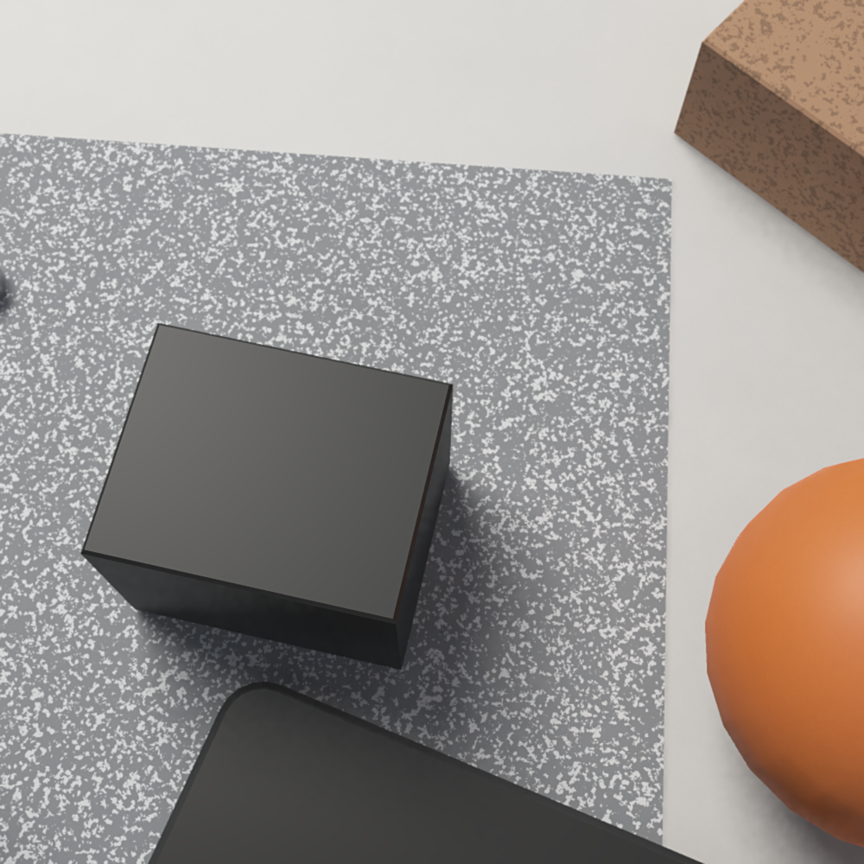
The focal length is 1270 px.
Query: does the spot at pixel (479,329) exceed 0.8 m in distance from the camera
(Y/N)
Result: N
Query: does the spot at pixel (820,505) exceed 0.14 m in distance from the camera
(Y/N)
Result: Y
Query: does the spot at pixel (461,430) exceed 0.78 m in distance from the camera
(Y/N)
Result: N
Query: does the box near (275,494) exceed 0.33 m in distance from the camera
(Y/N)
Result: N
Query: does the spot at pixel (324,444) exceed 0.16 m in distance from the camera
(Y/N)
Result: Y
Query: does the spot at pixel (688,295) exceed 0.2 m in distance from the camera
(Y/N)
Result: Y
